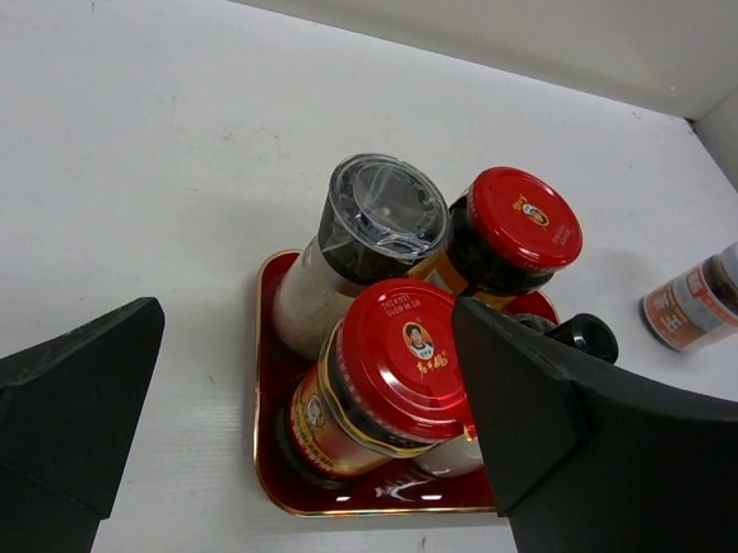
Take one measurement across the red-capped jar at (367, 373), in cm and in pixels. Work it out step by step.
Actual span ≈ 6.1 cm
Opposite edges: (347, 315), (398, 458)
Apparent span = √((398 - 347)² + (458 - 315)²) = 152 px
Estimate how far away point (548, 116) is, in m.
0.608
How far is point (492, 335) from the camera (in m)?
0.116
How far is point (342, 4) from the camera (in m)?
0.587
